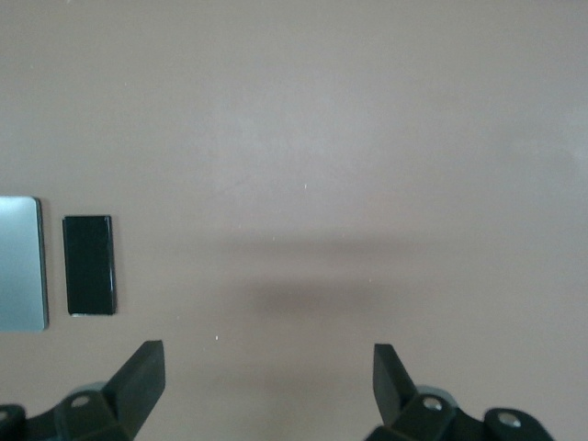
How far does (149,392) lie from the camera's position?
13.6 centimetres

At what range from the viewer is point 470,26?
1.671 ft

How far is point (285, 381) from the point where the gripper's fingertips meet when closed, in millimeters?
445

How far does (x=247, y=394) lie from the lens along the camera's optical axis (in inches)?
22.31

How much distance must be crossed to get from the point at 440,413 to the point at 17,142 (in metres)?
0.653

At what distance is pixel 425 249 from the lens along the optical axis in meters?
0.544

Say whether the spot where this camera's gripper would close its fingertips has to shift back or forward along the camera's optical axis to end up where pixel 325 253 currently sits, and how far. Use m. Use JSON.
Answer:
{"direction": "forward", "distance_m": 0.381}

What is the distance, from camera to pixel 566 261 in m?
0.543

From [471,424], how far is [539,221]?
54.3 centimetres

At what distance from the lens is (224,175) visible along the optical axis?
0.533 m

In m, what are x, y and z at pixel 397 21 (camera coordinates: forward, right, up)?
(0.509, 0.146, 0.289)

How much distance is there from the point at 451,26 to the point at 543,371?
1.805 feet

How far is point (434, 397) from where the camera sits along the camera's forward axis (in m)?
0.110

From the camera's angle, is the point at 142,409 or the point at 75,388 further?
the point at 75,388

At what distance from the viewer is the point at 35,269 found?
0.544 metres

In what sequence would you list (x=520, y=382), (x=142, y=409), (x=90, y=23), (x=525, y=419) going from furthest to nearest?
(x=520, y=382) → (x=90, y=23) → (x=142, y=409) → (x=525, y=419)

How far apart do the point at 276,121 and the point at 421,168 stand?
0.228 metres

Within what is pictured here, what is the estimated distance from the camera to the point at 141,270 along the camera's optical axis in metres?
0.549

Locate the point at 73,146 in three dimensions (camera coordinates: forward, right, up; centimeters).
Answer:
(53.0, -33.4, 11.3)

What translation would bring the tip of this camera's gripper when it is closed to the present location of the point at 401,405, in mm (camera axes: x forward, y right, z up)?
(-51, 45, 1)

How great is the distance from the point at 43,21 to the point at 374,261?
60.0cm

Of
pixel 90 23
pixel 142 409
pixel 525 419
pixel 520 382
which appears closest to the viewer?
pixel 525 419

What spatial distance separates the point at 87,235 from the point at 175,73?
279 mm

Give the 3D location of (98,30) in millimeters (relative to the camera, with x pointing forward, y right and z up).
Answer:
(512, -287, 278)

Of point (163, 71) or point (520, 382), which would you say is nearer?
point (163, 71)

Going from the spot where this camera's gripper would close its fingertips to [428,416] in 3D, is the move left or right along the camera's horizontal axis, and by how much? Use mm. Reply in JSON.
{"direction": "right", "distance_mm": 48}

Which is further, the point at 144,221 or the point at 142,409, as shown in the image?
the point at 144,221
